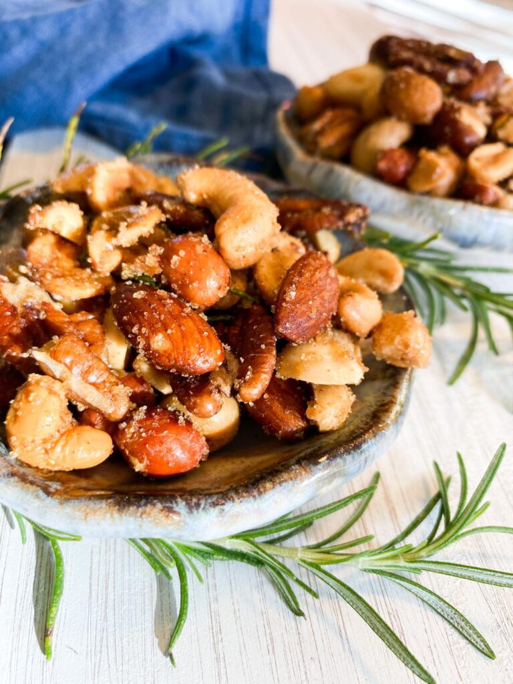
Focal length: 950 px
Quick check: width of the cashew nut at (52,429) in inches?
0.6 inches.

Depth reading at the cashew nut at (52,429) in inches?
7.8 inches.

